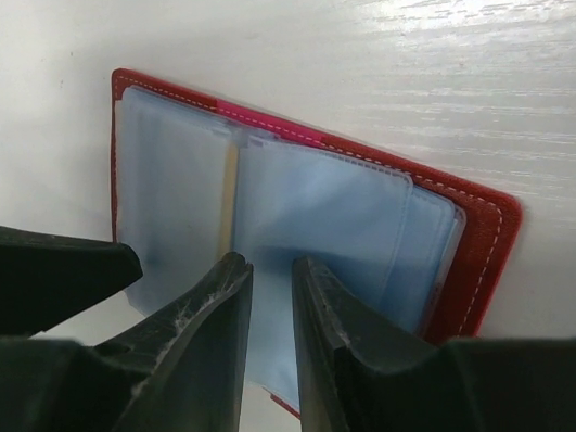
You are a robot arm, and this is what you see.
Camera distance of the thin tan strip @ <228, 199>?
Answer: Close to 164 millimeters.
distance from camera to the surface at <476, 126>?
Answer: The surface at <476, 126> sits about 117 millimeters away.
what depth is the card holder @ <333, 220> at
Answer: Depth: 142 millimeters.
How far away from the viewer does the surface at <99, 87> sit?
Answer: Close to 206 millimeters.
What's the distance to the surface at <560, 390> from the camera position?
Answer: The surface at <560, 390> sits about 32 millimeters away.
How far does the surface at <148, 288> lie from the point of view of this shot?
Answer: The depth is 211 millimeters.
